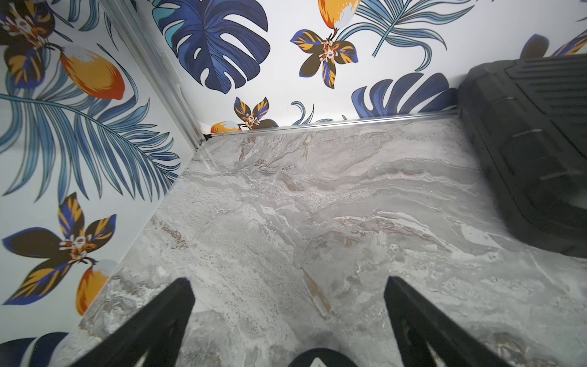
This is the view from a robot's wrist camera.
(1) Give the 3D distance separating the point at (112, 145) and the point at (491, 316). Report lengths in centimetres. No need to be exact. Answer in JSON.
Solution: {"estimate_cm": 53}
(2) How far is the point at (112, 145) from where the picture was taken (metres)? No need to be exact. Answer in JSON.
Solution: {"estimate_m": 0.35}
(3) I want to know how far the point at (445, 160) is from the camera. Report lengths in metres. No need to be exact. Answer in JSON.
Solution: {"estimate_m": 0.30}
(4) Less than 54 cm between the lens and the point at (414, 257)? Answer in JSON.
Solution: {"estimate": true}
